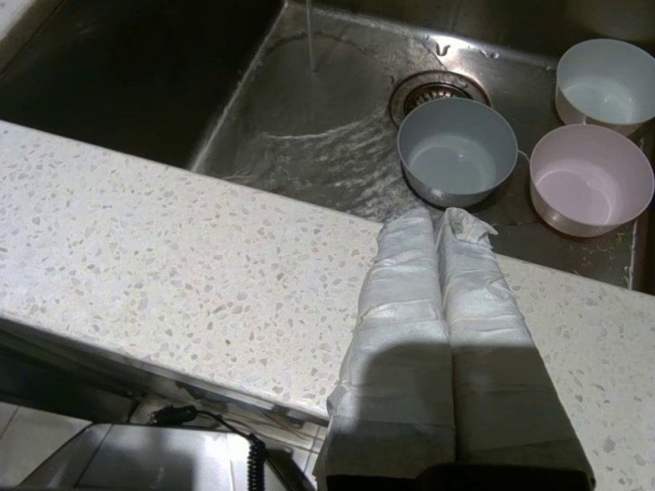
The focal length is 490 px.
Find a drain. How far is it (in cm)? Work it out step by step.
Position in the image: (429, 86)
Opposite edges: (389, 103), (476, 83)
Apparent size = √((476 − 389)² + (103 − 83)²) = 89 px
True size ≈ 11.0 cm
Depth = focal length × true size / apparent size = 490 × 11.0 / 89 = 60.6 cm
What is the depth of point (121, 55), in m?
0.393
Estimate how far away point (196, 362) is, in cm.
21.7
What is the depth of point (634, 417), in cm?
21.3
